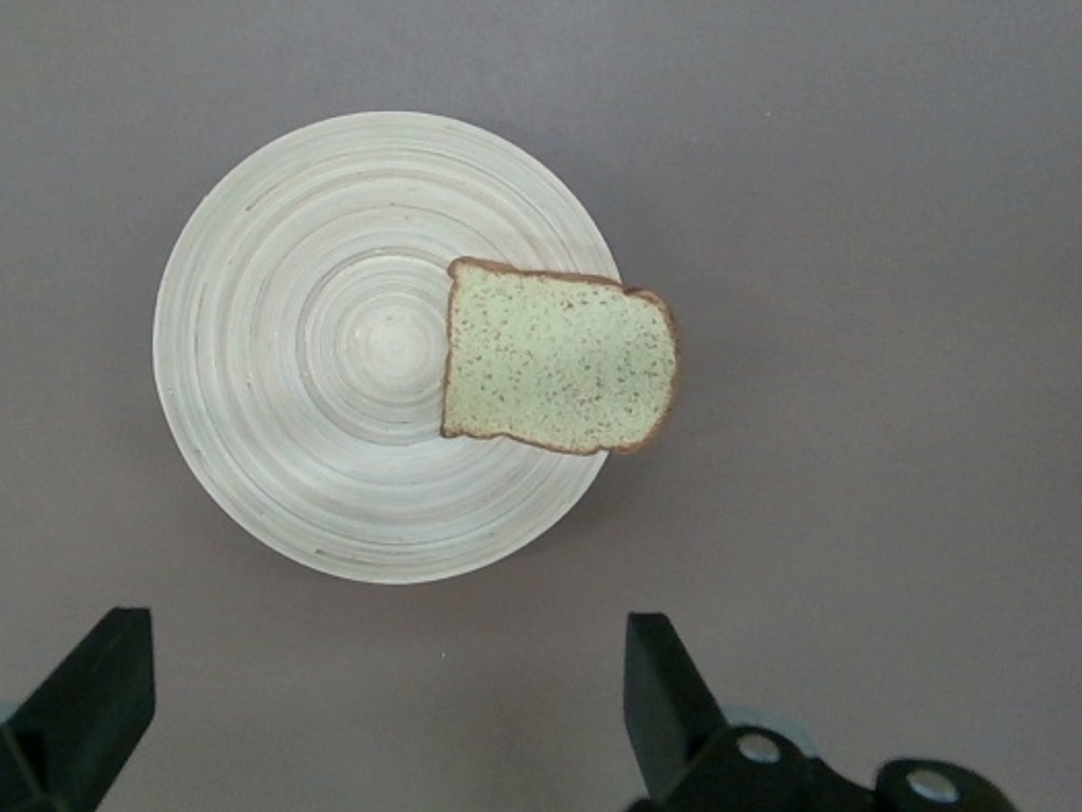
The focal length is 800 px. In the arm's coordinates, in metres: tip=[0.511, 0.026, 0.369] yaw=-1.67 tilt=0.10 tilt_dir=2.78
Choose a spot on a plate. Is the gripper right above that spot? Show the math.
Plate: pixel (302, 296)
Spot straight below the gripper: (443, 316)
Error right in the image ≈ -0.092 m
Error up in the image ≈ 0.015 m
Image right, in the arm's axes = (cos(yaw), sin(yaw)) = (cos(-1.67), sin(-1.67)) = (-0.099, -0.995)
Image up, in the arm's axes = (-sin(yaw), cos(yaw)) = (0.995, -0.099)
Move = error right × image right + error up × image up = -0.092 × (-0.099, -0.995) + 0.015 × (0.995, -0.099) = (0.024, 0.090) m
Target = tip + move = (0.511, 0.026) + (0.024, 0.090) = (0.535, 0.116) m
Length of the move = √(0.024² + 0.090²) = 0.093 m
Lined up (within 0.02 m)? 0.093 ≥ 0.02, so no
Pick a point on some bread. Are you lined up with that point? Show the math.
Bread: pixel (558, 358)
Spot straight below the gripper: (443, 316)
Error right in the image ≈ 0.070 m
Error up in the image ≈ -0.019 m
Image right, in the arm's axes = (cos(yaw), sin(yaw)) = (cos(-1.67), sin(-1.67)) = (-0.099, -0.995)
Image up, in the arm's axes = (-sin(yaw), cos(yaw)) = (0.995, -0.099)
Move = error right × image right + error up × image up = 0.070 × (-0.099, -0.995) + (-0.019) × (0.995, -0.099) = (-0.026, -0.068) m
Target = tip + move = (0.511, 0.026) + (-0.026, -0.068) = (0.485, -0.042) m
Length of the move = √((-0.026)² + (-0.068)²) = 0.073 m
Lined up (within 0.02 m)? 0.073 ≥ 0.02, so no
